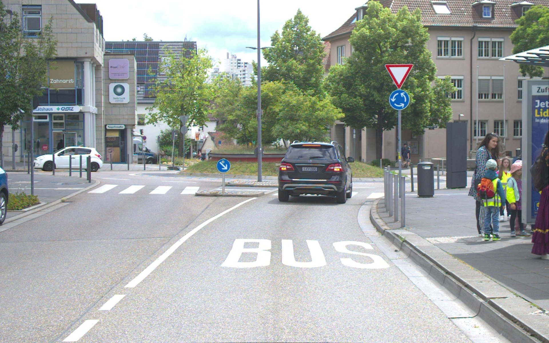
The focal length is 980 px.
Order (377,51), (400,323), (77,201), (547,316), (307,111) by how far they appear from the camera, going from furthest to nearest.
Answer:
1. (377,51)
2. (307,111)
3. (77,201)
4. (400,323)
5. (547,316)

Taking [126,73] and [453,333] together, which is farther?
[126,73]

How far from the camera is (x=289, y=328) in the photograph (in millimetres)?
8635

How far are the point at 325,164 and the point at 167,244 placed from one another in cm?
1159

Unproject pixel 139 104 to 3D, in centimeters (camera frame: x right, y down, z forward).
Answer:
(-1046, -495, 7702)

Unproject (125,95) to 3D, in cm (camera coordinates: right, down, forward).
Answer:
(-1150, -569, 7677)

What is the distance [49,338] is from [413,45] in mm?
67750

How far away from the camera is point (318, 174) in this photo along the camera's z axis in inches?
1063

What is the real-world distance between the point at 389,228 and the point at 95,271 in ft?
24.5

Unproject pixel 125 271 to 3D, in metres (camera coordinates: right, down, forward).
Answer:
(-1.85, 1.30, 12.31)

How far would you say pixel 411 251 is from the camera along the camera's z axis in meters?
14.9

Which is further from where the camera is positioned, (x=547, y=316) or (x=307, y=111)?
(x=307, y=111)

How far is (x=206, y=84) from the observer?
75278mm

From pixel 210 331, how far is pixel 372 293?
110 inches

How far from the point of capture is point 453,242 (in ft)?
48.4

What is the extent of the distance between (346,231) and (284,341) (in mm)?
11033

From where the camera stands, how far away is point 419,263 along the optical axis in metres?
13.7

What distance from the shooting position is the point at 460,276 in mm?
10990

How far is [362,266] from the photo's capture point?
13.2 metres

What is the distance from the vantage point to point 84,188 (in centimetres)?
3256

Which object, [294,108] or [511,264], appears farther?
[294,108]

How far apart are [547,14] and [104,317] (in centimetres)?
7051

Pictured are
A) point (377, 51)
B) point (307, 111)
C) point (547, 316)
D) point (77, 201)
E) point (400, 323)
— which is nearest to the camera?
point (547, 316)
